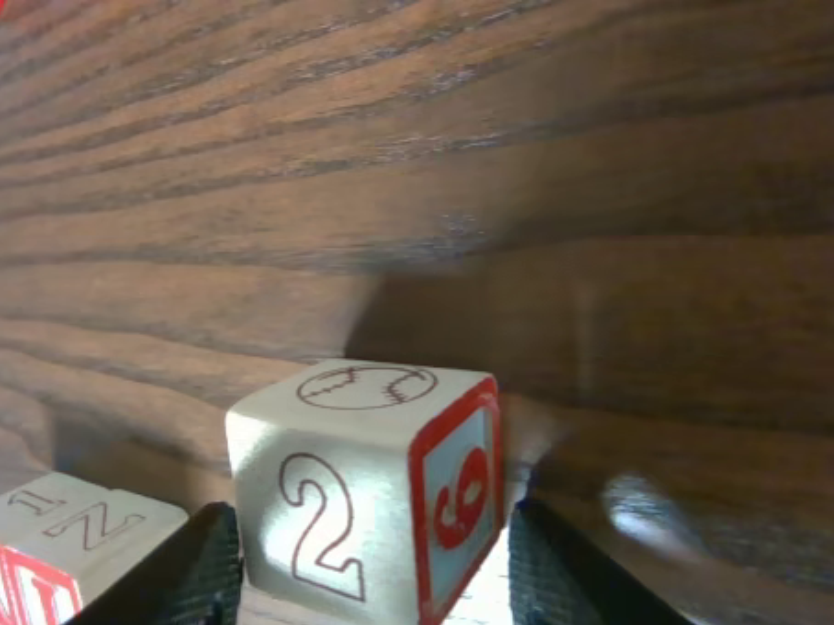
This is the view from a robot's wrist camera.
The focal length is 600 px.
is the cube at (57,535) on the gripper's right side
No
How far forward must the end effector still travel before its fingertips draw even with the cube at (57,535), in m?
0.032
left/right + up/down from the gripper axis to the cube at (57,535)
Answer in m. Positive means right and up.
-0.072, -0.029
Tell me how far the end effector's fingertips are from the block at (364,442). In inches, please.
1.2
